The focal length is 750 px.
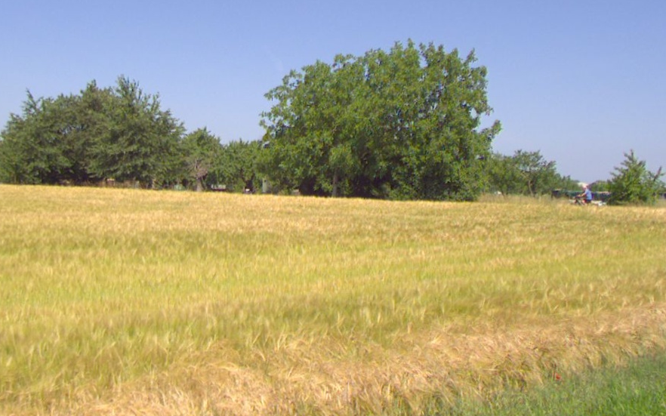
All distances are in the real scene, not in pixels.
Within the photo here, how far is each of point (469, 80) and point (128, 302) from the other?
41.2 metres

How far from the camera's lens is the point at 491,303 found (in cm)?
1077

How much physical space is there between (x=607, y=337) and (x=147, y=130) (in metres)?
50.4

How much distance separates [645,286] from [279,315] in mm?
7445

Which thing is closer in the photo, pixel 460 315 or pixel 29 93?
pixel 460 315

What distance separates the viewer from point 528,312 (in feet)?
33.3

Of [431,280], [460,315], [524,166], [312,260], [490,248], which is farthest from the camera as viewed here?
[524,166]

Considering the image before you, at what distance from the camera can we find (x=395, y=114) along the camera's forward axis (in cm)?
4756

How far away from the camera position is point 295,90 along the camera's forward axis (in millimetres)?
51541

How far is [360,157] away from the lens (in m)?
48.9

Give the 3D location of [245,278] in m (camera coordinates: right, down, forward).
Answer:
(-1.68, 1.30, 14.35)

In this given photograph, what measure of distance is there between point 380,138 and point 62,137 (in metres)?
30.9

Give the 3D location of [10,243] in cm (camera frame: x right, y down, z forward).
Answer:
(-738, 80, 1631)

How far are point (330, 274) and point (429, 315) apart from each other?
21.7ft

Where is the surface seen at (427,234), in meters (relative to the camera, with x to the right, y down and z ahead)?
(3.03, 0.83, 25.70)

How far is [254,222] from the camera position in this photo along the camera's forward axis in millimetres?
27842

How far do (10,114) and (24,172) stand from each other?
6.23 m

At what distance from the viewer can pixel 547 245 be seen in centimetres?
2387

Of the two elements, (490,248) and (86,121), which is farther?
(86,121)

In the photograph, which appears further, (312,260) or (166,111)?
(166,111)

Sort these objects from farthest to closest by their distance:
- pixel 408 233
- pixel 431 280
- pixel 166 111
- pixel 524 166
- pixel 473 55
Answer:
1. pixel 524 166
2. pixel 166 111
3. pixel 473 55
4. pixel 408 233
5. pixel 431 280

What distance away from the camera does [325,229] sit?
25192 mm

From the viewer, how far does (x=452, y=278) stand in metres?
15.1
